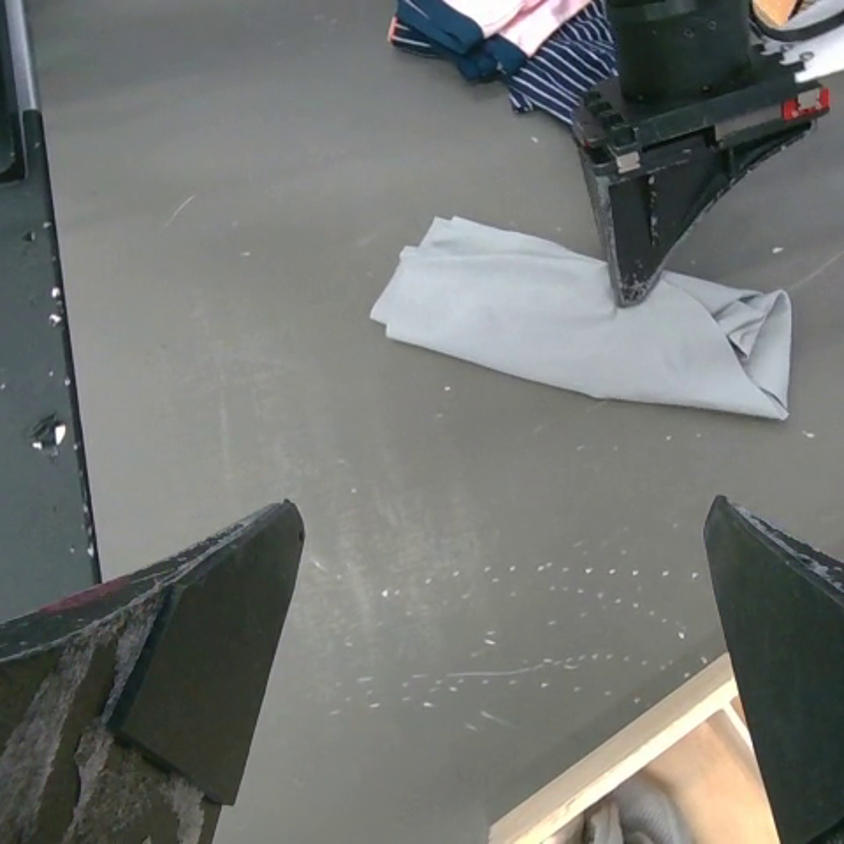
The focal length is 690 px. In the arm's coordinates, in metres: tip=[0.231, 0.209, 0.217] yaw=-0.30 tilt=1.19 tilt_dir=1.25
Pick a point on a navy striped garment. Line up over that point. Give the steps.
Navy striped garment: pixel (574, 60)
Where the gripper would land: (483, 594)
Error right in the image ≈ 0.046 m
Error up in the image ≈ 0.314 m
Image right, in the arm's axes = (cos(yaw), sin(yaw)) = (cos(-0.30), sin(-0.30)) = (0.955, -0.296)
Image up, in the arm's axes = (-sin(yaw), cos(yaw)) = (0.296, 0.955)
Move = error right × image right + error up × image up = 0.046 × (0.955, -0.296) + 0.314 × (0.296, 0.955) = (0.137, 0.286) m
Target = tip + move = (0.231, 0.209) + (0.137, 0.286) = (0.368, 0.495) m
Length of the move = √(0.137² + 0.286²) = 0.317 m
Lined up already (within 0.02 m)? 0.317 ≥ 0.02, so no
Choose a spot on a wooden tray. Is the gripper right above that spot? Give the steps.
Wooden tray: pixel (714, 751)
Where the gripper would land: (483, 594)
Error right in the image ≈ 0.110 m
Error up in the image ≈ -0.072 m
Image right, in the arm's axes = (cos(yaw), sin(yaw)) = (cos(-0.30), sin(-0.30)) = (0.955, -0.296)
Image up, in the arm's axes = (-sin(yaw), cos(yaw)) = (0.296, 0.955)
Move = error right × image right + error up × image up = 0.110 × (0.955, -0.296) + (-0.072) × (0.296, 0.955) = (0.084, -0.101) m
Target = tip + move = (0.231, 0.209) + (0.084, -0.101) = (0.315, 0.108) m
Length of the move = √(0.084² + (-0.101)²) = 0.131 m
Lined up (within 0.02 m)? 0.131 ≥ 0.02, so no
